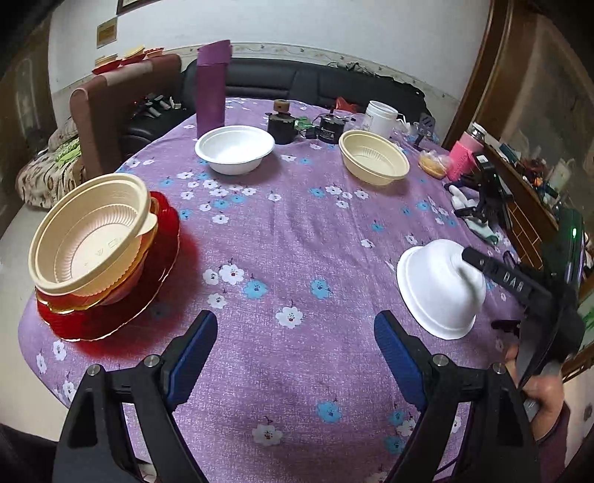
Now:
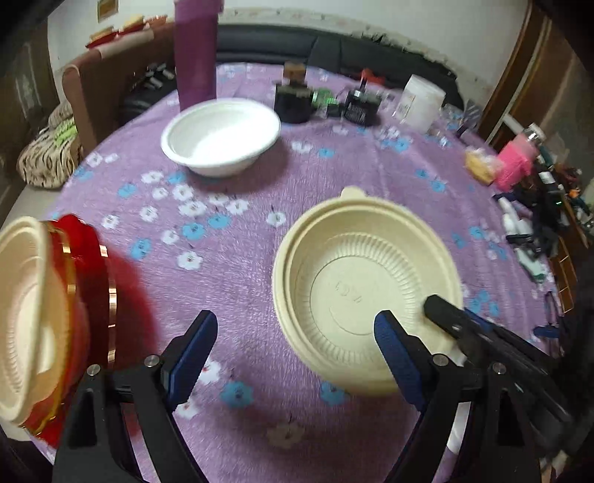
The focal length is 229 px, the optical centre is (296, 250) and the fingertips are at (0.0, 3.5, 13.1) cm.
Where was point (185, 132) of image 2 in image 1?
[210, 144]
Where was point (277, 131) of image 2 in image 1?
[273, 144]
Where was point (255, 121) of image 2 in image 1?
[256, 138]
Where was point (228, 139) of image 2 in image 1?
[238, 151]
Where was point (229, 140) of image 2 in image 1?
[238, 152]
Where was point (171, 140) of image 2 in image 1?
[202, 148]
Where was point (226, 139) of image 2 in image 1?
[236, 151]
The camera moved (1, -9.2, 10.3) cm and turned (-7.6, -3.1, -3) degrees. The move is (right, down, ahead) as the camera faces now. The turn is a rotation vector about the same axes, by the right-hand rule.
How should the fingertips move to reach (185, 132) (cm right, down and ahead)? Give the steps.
Match in image 1: (210, 144)
Lens distortion: too large to triangulate
Estimated depth ~ 22.4 cm
Right of the camera ~ -13.2 cm
Down from the camera ~ -14.1 cm
From the fingertips = (right, down, depth) - fingertips = (-13.2, -14.1, 22.4) - (0.0, 3.5, 13.1) = (-13.2, -17.6, 9.3) cm
If I closed now, would that point be between the fingertips? no
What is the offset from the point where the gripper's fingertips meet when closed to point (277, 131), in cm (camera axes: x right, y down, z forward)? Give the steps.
Match in image 1: (273, 144)
Lens distortion: too large to triangulate
Estimated depth ~ 21.5 cm
Right of the camera ~ -2.0 cm
Down from the camera ~ -12.4 cm
From the fingertips = (right, down, depth) - fingertips = (-2.0, -12.4, 21.5) - (0.0, 3.5, 13.1) = (-2.0, -15.9, 8.4) cm
If I closed now, would that point be between the fingertips? no
